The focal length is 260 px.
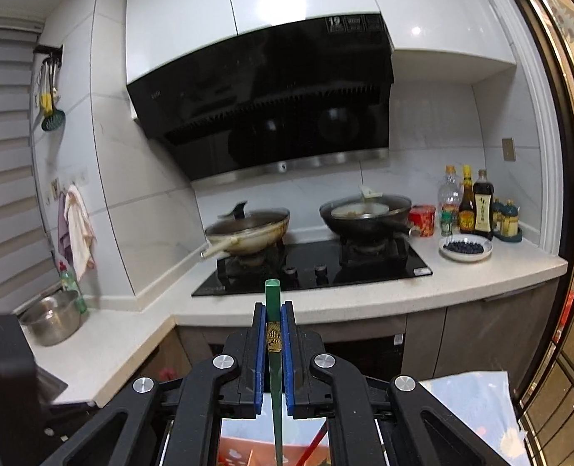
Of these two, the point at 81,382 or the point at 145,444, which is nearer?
the point at 145,444

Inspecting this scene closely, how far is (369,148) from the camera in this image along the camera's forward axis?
0.978 m

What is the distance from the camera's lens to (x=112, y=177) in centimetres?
68.7

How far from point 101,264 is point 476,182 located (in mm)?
1379

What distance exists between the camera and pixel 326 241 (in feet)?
3.604

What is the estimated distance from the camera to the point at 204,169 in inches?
42.60

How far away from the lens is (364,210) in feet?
2.639

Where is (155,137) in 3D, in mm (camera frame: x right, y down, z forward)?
(-492, -371, 841)

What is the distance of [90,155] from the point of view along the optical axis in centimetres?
61.8

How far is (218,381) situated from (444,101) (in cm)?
131.6

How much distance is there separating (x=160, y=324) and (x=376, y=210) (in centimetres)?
74.5

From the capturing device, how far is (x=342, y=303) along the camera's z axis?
0.625m

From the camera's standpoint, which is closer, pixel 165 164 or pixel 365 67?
pixel 365 67

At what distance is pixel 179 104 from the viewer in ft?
2.483

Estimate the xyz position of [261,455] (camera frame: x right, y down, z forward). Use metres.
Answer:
(-0.027, 0.259, 0.218)

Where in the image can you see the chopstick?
(276, 389)

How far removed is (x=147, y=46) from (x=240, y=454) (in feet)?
3.780
